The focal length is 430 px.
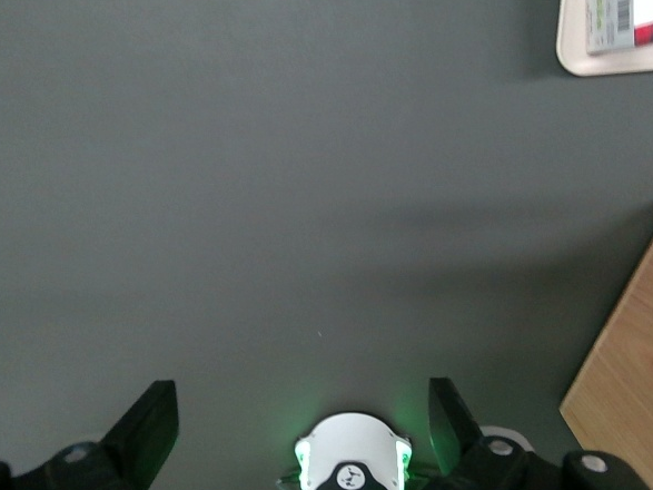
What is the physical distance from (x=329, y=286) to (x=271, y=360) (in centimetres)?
15.8

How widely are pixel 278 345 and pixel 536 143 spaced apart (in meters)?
0.451

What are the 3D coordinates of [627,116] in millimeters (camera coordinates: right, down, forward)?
(356, -152, 501)

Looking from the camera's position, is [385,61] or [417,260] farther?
[417,260]

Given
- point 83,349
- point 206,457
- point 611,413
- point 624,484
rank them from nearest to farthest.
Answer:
point 624,484
point 611,413
point 83,349
point 206,457

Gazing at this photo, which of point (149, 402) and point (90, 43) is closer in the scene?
point (149, 402)

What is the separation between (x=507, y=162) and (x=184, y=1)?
0.426m

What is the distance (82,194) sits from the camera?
584 millimetres

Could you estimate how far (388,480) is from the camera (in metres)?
0.615

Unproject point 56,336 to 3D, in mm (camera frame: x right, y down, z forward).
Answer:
(-424, 144, 678)

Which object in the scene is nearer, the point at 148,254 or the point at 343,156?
the point at 343,156

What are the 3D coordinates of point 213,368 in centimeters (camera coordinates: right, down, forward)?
(-17.8, 19.4, 68.0)

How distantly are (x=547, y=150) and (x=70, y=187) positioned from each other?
620mm

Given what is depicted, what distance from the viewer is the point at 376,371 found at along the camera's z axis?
66.1 cm

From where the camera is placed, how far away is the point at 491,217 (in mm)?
559

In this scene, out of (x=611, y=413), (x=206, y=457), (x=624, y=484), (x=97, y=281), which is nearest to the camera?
(x=624, y=484)

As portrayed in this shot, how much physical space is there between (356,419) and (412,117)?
459 millimetres

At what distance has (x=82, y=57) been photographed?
51.8 cm

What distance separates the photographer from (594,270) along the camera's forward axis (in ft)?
1.893

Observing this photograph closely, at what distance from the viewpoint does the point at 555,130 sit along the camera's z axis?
51.4 cm

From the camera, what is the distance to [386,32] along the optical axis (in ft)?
1.595

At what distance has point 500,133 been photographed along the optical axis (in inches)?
20.43

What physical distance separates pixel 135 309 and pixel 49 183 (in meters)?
0.210
